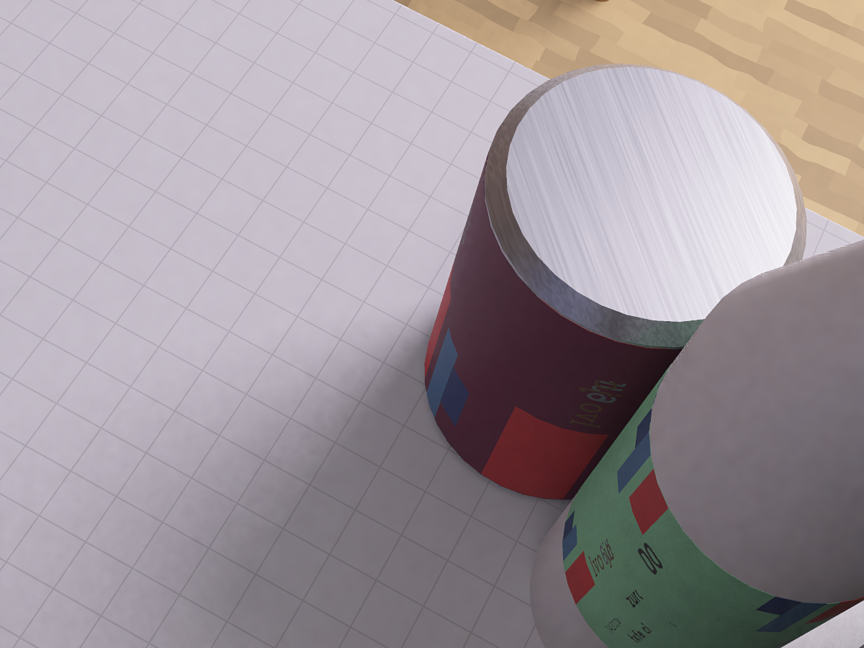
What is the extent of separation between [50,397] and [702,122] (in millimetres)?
193

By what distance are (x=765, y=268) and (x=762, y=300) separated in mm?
59

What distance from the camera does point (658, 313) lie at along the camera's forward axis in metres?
0.27

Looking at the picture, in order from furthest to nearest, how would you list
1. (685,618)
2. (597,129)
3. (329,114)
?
(329,114) → (597,129) → (685,618)

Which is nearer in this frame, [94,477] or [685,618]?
[685,618]

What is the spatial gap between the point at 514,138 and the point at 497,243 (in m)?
0.03

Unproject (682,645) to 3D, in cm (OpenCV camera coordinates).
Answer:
(5.5, 7.1, 28.2)

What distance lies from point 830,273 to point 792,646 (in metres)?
0.18

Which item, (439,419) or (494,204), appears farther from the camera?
(439,419)

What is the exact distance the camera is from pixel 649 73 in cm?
29.8

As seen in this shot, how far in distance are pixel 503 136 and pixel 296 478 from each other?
0.12 meters

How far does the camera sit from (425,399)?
374mm

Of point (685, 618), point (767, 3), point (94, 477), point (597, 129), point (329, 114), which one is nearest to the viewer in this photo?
point (685, 618)

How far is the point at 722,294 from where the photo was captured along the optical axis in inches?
10.77

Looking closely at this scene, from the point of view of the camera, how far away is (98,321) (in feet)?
1.22

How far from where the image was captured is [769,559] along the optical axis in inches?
8.97

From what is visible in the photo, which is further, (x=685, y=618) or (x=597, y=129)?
(x=597, y=129)

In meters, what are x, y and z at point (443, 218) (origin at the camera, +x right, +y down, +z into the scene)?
(0.004, -0.033, 0.402)

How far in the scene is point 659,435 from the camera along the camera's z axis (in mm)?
245

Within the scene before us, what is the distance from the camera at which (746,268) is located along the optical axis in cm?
27.7

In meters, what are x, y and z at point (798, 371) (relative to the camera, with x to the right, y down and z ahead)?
(0.059, 0.008, 0.206)

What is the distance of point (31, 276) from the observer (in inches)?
14.73

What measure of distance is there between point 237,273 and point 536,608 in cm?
13.1
